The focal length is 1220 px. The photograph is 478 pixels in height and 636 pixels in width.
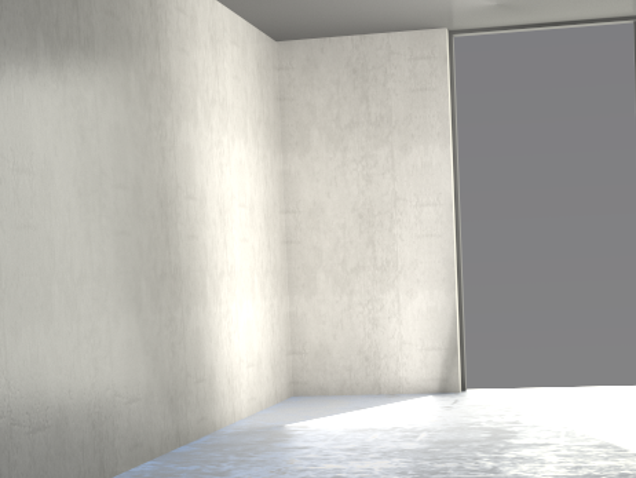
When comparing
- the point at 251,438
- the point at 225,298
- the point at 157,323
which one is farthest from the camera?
the point at 225,298

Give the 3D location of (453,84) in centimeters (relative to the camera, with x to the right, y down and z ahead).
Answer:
(94, -106, 857)

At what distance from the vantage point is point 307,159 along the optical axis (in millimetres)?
8670

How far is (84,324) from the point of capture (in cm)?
523

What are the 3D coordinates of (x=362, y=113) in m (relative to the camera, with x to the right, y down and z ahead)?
(0.31, -0.86, 8.59)

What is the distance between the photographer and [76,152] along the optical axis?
5261 millimetres

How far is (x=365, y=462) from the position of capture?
18.1 ft

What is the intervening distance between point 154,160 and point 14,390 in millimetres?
1916

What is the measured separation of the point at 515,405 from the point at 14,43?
4.01 m

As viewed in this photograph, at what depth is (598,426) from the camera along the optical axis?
250 inches

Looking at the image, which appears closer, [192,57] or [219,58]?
[192,57]

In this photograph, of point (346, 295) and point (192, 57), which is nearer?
point (192, 57)

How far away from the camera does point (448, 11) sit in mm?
7944

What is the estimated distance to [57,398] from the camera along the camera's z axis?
4914 mm

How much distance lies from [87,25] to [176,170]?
1.21 m

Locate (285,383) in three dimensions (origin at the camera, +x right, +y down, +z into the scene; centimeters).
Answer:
(-23, 101, 849)

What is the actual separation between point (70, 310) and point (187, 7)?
93.0 inches

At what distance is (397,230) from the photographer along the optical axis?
8.52 metres

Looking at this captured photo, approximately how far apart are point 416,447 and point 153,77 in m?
2.26

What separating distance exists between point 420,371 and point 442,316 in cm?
42

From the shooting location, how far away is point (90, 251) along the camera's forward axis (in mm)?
5336

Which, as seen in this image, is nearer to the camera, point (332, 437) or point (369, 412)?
point (332, 437)

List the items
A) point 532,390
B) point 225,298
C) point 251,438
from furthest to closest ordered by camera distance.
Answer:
point 532,390, point 225,298, point 251,438
